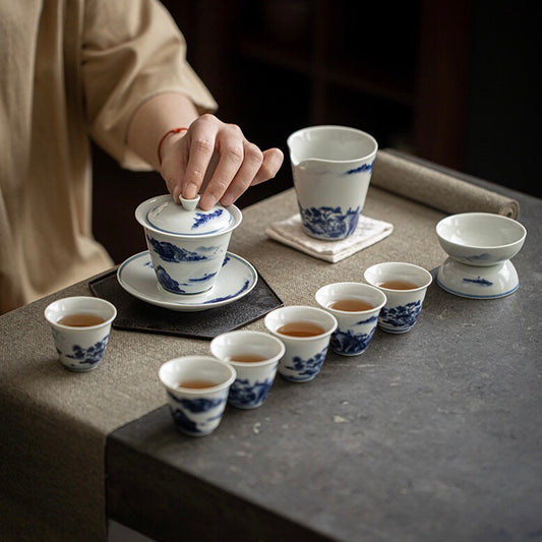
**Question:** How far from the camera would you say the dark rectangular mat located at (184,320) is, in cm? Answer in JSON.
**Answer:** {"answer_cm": 115.9}

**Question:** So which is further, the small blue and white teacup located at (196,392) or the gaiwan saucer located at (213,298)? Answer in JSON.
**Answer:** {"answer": "gaiwan saucer"}

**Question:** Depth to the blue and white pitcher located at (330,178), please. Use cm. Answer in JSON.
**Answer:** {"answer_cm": 125.3}

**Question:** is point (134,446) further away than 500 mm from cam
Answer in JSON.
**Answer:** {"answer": true}

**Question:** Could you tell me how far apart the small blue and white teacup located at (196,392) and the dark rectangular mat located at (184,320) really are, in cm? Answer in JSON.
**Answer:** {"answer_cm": 16.8}

